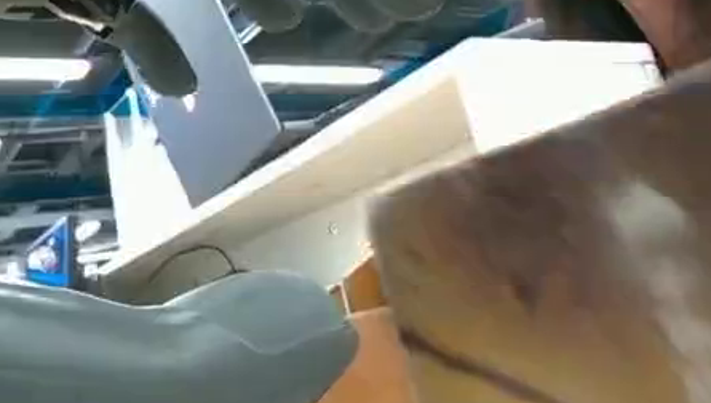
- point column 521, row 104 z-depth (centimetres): 44.1
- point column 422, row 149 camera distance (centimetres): 63.7
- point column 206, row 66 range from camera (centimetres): 65.7
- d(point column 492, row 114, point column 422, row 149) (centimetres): 21.3
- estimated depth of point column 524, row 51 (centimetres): 45.0
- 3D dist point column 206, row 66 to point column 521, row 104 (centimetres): 33.7
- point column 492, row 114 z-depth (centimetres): 42.6
